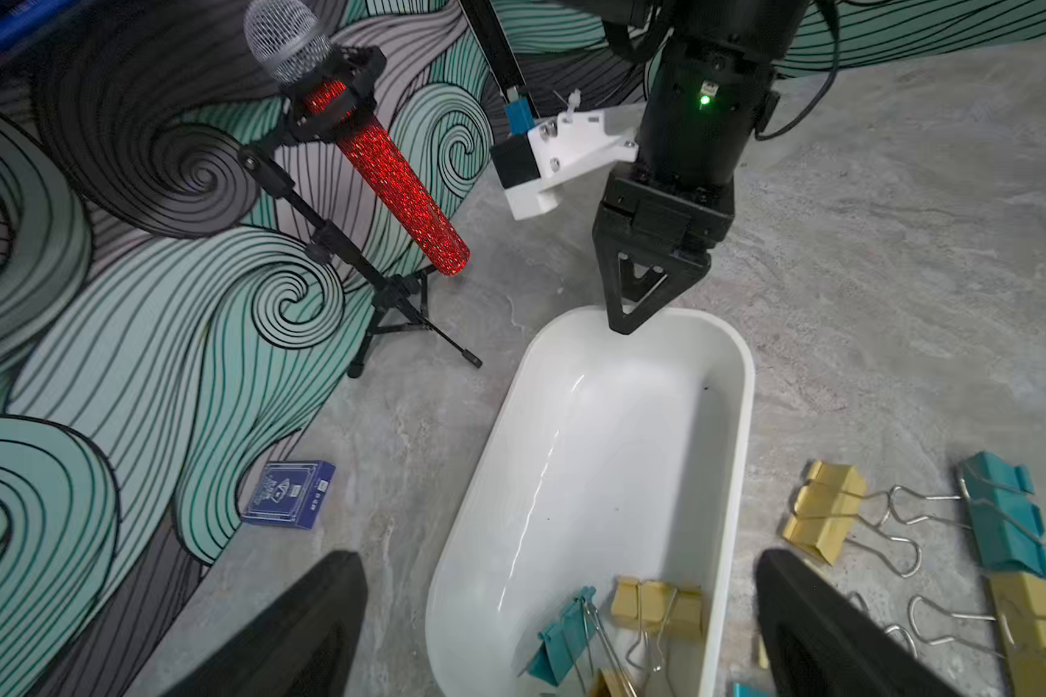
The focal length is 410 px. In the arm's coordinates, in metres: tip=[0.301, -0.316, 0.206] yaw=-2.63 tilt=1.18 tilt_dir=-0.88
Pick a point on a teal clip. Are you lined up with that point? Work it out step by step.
Teal clip: at (997, 485)
Spot straight below the gripper: (693, 639)
Gap right in the picture ≈ 0.164 m
Gap up in the picture ≈ 0.056 m
Picture right, in the arm's axes = (cos(yaw), sin(yaw)) = (cos(-2.63), sin(-2.63)) = (-0.872, -0.490)
Picture up, in the arm's axes = (-sin(yaw), cos(yaw)) = (0.490, -0.872)
Move = gap right × picture right + gap up × picture up = 0.164 × (-0.872, -0.490) + 0.056 × (0.490, -0.872) = (-0.116, -0.129) m
New position = tip + move = (0.301, -0.316) + (-0.116, -0.129) = (0.185, -0.445) m
Length of the move = √((-0.116)² + (-0.129)²) = 0.173 m
Lined up (within 0.02 m)? 0.173 ≥ 0.02, so no
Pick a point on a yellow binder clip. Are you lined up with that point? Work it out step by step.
Yellow binder clip: at (830, 497)
Spot straight below the gripper: (693, 639)
Gap right in the picture ≈ 0.090 m
Gap up in the picture ≈ 0.060 m
Picture right, in the arm's axes = (cos(yaw), sin(yaw)) = (cos(-2.63), sin(-2.63)) = (-0.872, -0.490)
Picture up, in the arm's axes = (-sin(yaw), cos(yaw)) = (0.490, -0.872)
Move = gap right × picture right + gap up × picture up = 0.090 × (-0.872, -0.490) + 0.060 × (0.490, -0.872) = (-0.049, -0.096) m
New position = tip + move = (0.301, -0.316) + (-0.049, -0.096) = (0.252, -0.412) m
Length of the move = √((-0.049)² + (-0.096)²) = 0.108 m
Lined up (within 0.02 m)? 0.108 ≥ 0.02, so no
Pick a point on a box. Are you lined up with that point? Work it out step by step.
Box: at (294, 482)
Spot straight below the gripper: (693, 639)
Gap right in the picture ≈ -0.371 m
Gap up in the picture ≈ 0.135 m
Picture right, in the arm's axes = (cos(yaw), sin(yaw)) = (cos(-2.63), sin(-2.63)) = (-0.872, -0.490)
Picture up, in the arm's axes = (-sin(yaw), cos(yaw)) = (0.490, -0.872)
Move = gap right × picture right + gap up × picture up = -0.371 × (-0.872, -0.490) + 0.135 × (0.490, -0.872) = (0.390, 0.064) m
New position = tip + move = (0.301, -0.316) + (0.390, 0.064) = (0.691, -0.252) m
Length of the move = √(0.390² + 0.064²) = 0.395 m
Lined up (within 0.02 m)? 0.395 ≥ 0.02, so no
